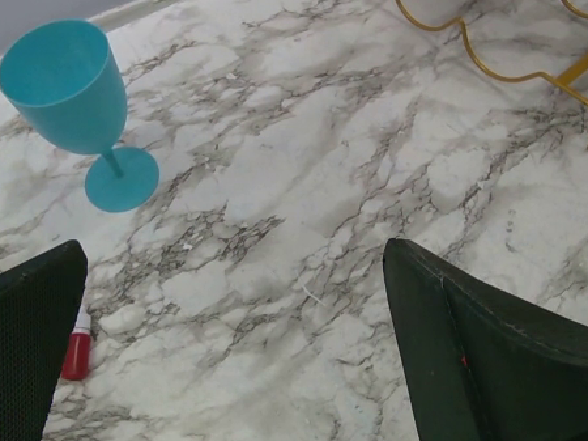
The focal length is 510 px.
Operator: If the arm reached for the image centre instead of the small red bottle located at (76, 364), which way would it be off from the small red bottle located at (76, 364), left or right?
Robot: Right
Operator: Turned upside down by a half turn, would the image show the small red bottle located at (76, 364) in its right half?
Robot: Yes
